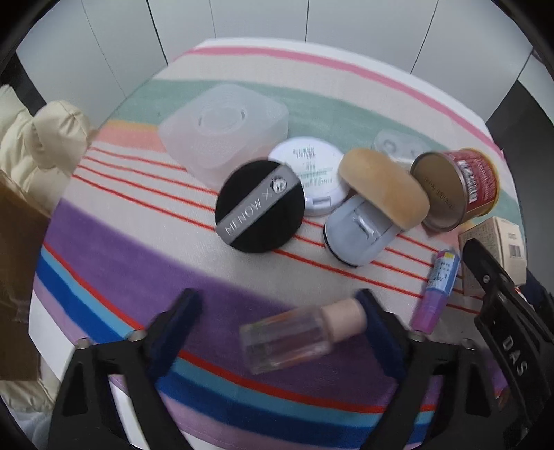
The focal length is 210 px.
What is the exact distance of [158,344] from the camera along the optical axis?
0.07 metres

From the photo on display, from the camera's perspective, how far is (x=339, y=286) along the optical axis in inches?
4.57

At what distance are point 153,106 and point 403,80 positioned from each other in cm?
33.6

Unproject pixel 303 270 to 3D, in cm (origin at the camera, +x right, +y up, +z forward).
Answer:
(1.6, -2.1, 12.0)

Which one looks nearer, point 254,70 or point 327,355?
point 327,355

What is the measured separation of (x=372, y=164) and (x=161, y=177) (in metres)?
0.15

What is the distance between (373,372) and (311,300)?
0.06 meters

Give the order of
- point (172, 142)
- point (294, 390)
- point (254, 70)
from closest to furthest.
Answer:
1. point (294, 390)
2. point (172, 142)
3. point (254, 70)

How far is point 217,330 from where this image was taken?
0.11 m

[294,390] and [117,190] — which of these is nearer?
[294,390]

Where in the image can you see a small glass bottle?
(301, 338)

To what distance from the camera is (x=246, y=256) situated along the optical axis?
0.12 meters

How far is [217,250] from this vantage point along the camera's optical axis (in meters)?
0.12

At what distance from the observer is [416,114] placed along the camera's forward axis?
17.6 cm

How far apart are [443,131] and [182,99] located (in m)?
0.30

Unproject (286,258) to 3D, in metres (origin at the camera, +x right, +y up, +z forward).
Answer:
(0.007, -0.014, 0.122)

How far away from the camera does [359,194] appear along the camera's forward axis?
0.12 metres

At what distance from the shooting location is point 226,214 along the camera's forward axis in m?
0.12

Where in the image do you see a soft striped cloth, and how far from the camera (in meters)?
[139, 249], 0.124 meters
